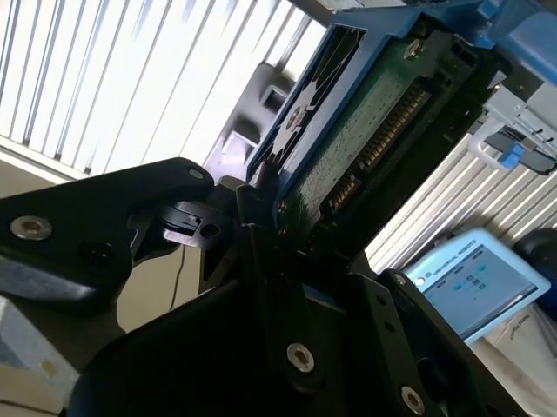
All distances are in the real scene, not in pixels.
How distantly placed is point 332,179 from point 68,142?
0.477 m

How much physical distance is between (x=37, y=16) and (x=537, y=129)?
20.44 inches

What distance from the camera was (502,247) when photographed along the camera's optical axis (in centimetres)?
51.4

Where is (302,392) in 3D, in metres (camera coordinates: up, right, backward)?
(-0.033, 0.005, -0.061)

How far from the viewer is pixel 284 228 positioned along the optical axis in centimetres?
11.8

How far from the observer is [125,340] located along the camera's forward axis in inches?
2.46

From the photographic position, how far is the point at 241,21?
0.393 meters

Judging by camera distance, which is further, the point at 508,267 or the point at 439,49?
the point at 508,267

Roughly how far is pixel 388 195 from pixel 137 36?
16.08 inches

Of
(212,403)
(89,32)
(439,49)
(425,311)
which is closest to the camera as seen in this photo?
(212,403)

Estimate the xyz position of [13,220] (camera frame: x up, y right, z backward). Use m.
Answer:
(-0.003, -0.052, -0.067)

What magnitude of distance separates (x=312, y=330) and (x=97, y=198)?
59 millimetres

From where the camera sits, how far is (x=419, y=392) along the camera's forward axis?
73 mm

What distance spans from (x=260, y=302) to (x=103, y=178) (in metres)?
0.052

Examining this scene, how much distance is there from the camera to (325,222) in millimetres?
102

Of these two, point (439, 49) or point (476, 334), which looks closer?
point (439, 49)

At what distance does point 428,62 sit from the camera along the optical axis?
8.5 cm

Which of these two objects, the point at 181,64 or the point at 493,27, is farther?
the point at 181,64

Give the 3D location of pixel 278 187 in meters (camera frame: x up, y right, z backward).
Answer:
(0.008, 0.000, -0.135)

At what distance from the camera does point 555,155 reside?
0.961ft

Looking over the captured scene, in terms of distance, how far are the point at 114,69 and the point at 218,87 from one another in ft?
0.419

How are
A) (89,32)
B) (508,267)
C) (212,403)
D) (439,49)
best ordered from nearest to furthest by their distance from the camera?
(212,403), (439,49), (89,32), (508,267)

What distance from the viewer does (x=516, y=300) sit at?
579 mm
